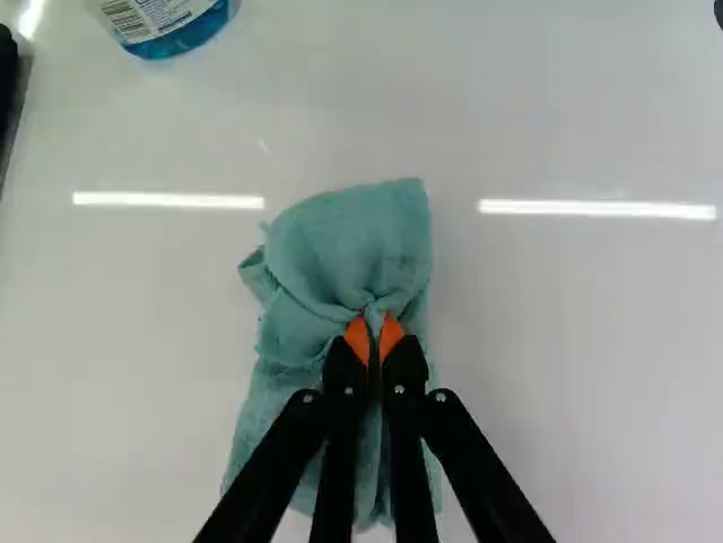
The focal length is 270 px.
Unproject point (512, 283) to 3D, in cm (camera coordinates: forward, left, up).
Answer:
(21.1, -11.0, -0.2)

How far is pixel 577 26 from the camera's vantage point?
0.24 meters

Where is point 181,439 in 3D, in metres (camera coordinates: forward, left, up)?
(0.203, 0.146, -0.121)

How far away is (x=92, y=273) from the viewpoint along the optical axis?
224 mm

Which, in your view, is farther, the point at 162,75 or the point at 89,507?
the point at 162,75

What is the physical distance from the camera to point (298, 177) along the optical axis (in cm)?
23.2

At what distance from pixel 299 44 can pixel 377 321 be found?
27.0 cm

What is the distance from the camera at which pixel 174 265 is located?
0.22m

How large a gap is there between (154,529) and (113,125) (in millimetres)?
344

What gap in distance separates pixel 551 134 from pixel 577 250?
0.334 ft

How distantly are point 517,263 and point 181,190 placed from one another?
289 millimetres

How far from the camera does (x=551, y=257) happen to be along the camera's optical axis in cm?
21.3

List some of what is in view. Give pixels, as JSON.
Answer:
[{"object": "green towel", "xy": [356, 250]}]

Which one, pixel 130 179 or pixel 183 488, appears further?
pixel 130 179

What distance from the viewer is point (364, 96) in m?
0.24

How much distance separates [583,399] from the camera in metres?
0.20

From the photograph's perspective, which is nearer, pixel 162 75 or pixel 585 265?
pixel 585 265

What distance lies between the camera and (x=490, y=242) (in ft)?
0.71
